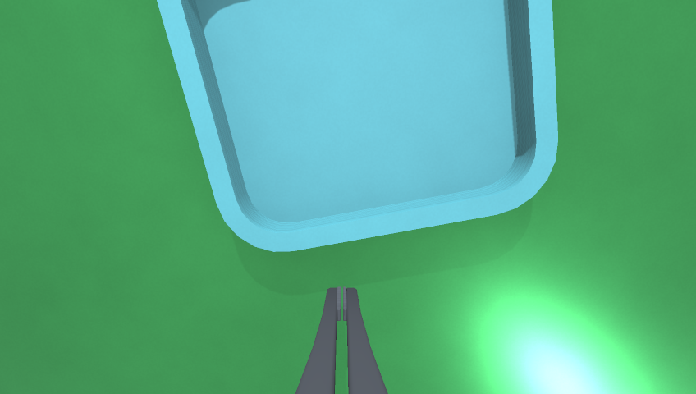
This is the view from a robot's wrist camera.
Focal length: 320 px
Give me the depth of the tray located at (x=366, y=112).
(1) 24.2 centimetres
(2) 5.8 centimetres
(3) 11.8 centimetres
(3)
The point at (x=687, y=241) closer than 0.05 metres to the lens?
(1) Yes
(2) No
(2)
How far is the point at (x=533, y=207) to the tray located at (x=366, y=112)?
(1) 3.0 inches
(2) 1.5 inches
(1)
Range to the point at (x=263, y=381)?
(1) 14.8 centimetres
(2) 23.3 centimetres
(1)
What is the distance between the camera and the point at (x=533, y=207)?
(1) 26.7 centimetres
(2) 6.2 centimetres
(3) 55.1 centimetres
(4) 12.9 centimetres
(4)
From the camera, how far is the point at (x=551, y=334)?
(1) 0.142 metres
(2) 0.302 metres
(1)
